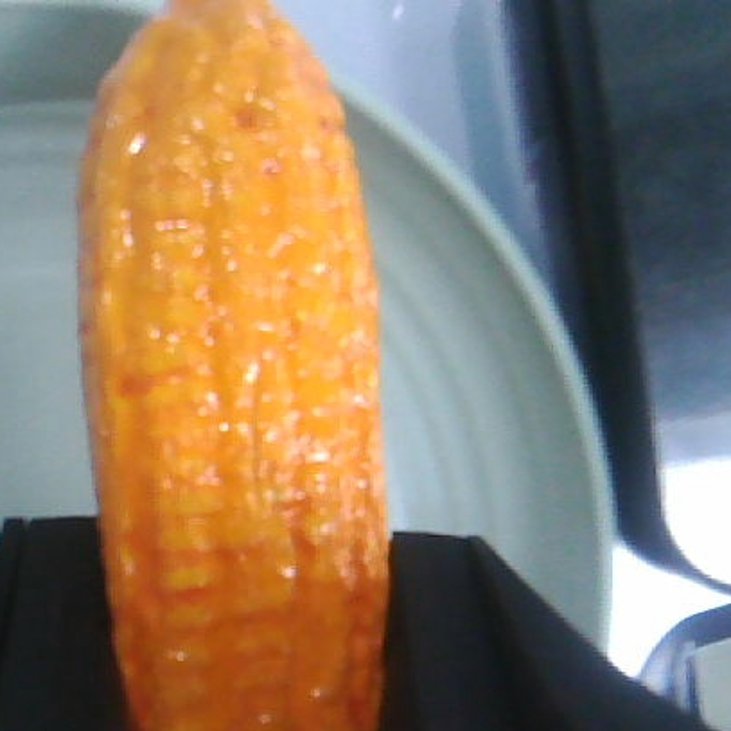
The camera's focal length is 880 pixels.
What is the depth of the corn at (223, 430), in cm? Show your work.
Actual span ≈ 3.2 cm
Opposite edges: (90, 436), (381, 424)
Span in the image = √((381 - 90)² + (436 - 424)²) = 291 px
Distance from the camera = focal length × actual span / span in the image = 880 × 3.2 / 291 = 9.7 cm
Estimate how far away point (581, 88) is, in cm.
15.7
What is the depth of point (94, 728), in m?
0.08
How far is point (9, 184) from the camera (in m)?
0.17
